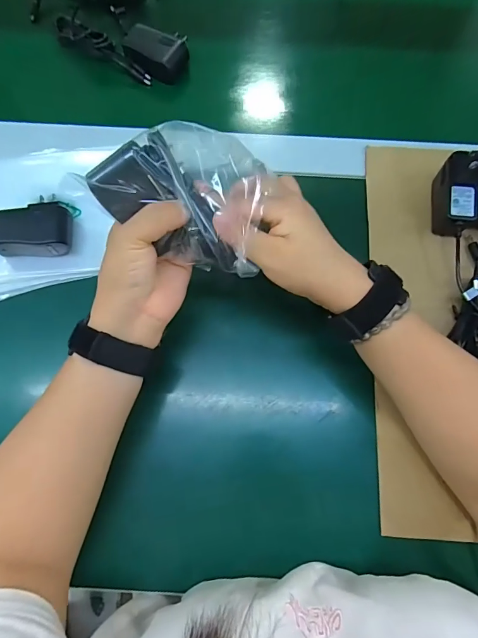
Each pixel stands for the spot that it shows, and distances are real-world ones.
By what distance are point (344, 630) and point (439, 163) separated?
398 millimetres

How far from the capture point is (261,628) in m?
0.185

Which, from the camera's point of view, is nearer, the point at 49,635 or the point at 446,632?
the point at 446,632

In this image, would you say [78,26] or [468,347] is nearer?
[468,347]

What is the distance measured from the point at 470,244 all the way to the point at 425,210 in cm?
5.7

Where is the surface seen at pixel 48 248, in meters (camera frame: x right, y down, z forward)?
(-0.181, -0.067, 0.355)

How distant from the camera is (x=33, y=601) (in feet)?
0.689

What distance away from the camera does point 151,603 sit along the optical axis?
0.901 feet

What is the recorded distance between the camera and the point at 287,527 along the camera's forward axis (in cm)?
33.8

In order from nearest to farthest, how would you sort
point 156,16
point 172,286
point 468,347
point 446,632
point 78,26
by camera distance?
point 446,632
point 172,286
point 468,347
point 78,26
point 156,16

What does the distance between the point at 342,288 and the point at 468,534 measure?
0.234 meters

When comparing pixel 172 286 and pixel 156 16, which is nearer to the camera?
pixel 172 286

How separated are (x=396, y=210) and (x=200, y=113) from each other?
1683 millimetres

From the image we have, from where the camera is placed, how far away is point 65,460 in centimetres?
26.1

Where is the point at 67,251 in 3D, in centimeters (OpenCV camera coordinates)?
(-16.8, -6.6, 36.5)

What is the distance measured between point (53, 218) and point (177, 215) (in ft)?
0.577

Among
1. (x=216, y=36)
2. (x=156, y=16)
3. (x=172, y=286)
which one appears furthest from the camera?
(x=216, y=36)

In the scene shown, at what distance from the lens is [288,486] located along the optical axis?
35.5 cm

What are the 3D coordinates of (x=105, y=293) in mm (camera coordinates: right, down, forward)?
(-96, -18, 265)

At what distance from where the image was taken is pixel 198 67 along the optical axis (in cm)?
165.4

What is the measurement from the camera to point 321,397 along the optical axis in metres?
0.367

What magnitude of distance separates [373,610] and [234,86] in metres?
1.979

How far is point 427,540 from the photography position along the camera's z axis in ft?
1.008
